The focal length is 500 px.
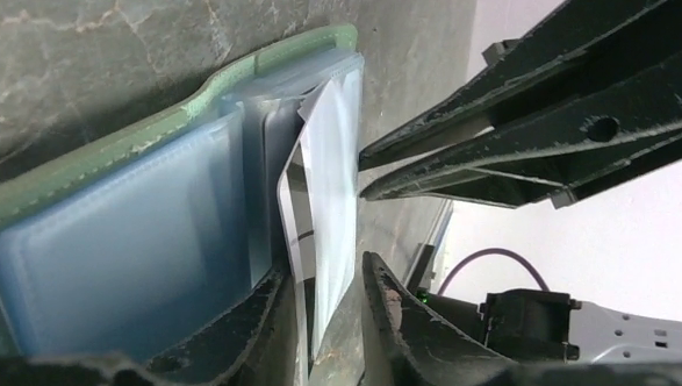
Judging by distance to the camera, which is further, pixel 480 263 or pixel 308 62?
pixel 480 263

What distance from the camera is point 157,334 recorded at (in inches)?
4.21

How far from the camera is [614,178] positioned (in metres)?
0.20

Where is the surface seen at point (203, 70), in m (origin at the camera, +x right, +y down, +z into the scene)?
(-0.033, -0.030, 0.121)

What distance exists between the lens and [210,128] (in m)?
0.11

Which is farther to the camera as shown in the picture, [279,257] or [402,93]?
[402,93]

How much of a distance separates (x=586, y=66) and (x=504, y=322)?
12.01 inches

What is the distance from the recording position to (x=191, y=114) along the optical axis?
0.376 feet

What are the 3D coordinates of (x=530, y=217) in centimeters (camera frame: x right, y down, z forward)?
(27.3, 3.6, 72.7)

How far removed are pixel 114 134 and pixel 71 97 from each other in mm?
12

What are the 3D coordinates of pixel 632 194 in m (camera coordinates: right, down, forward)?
(0.383, 0.002, 0.662)

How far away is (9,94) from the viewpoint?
76mm

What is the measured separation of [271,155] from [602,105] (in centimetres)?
10.7

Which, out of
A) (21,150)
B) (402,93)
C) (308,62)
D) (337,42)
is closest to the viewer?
(21,150)

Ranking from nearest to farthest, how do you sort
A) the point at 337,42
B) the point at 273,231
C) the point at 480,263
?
the point at 273,231
the point at 337,42
the point at 480,263

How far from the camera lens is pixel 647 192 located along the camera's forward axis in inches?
25.74

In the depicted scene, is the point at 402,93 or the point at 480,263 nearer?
the point at 402,93

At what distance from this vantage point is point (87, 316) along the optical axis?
8.9 centimetres

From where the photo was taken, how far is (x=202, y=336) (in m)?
0.09

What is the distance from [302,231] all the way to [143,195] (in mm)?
52

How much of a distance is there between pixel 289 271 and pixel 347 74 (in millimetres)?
67

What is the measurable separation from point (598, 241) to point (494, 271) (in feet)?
0.51

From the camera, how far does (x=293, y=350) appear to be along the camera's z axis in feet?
0.46
